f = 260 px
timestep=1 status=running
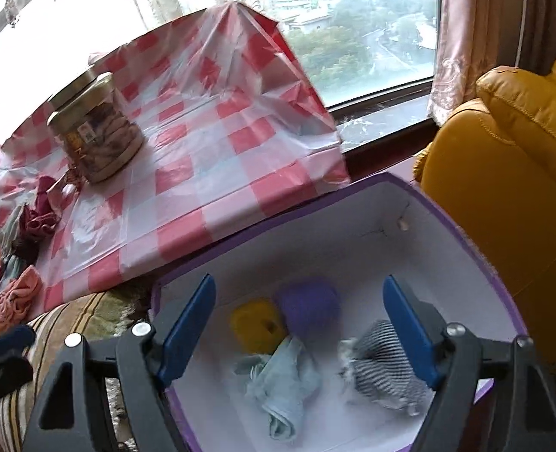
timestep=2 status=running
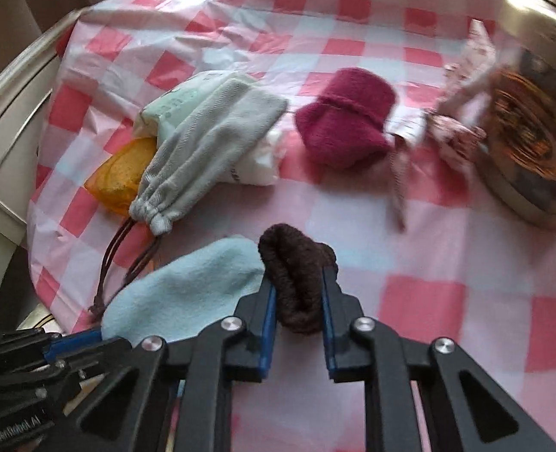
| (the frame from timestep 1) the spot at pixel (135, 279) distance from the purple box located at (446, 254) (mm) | 347 |
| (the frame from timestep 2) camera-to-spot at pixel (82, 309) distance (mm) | 183 |
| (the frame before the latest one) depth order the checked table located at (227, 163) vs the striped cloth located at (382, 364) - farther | checked table |
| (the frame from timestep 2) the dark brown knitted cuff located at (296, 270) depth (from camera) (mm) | 107 |
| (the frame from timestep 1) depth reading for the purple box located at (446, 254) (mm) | 241 |
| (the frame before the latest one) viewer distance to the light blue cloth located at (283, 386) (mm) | 251 |
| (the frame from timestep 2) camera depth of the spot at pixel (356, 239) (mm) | 163 |
